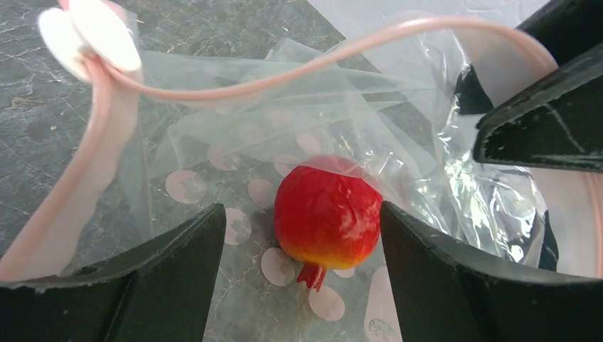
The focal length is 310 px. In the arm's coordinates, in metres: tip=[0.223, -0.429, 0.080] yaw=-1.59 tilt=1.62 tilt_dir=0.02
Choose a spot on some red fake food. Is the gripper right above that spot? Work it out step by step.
Red fake food: pixel (327, 203)
Spot straight below the gripper: (244, 266)
Offset right in the image ≈ 0.019 m
Offset up in the image ≈ 0.015 m
Image right, in the arm's axes = (cos(yaw), sin(yaw)) = (cos(-1.59), sin(-1.59)) = (-0.019, -1.000)
Image up, in the arm's axes = (-sin(yaw), cos(yaw)) = (1.000, -0.019)
Move = offset right × image right + offset up × image up = 0.019 × (-0.019, -1.000) + 0.015 × (1.000, -0.019) = (0.015, -0.019) m
Goal = tip + move = (0.223, -0.429) + (0.015, -0.019) = (0.238, -0.448) m
Length of the move = √(0.015² + (-0.019)²) = 0.024 m
Lined up (within 0.02 m)? 0.024 ≥ 0.02, so no
